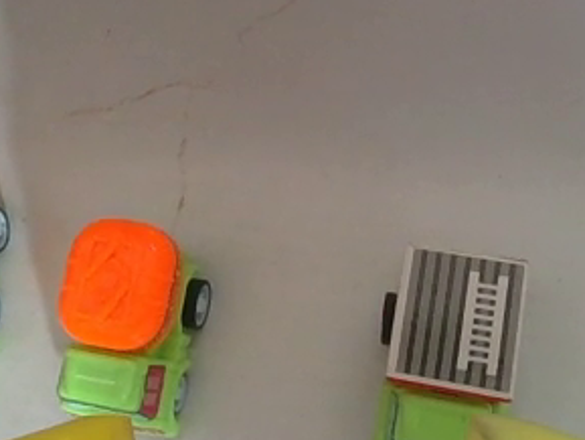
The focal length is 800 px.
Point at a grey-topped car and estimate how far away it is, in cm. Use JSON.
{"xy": [456, 341], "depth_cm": 16.3}
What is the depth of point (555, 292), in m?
0.197
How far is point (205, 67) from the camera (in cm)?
22.9
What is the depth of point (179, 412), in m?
0.199
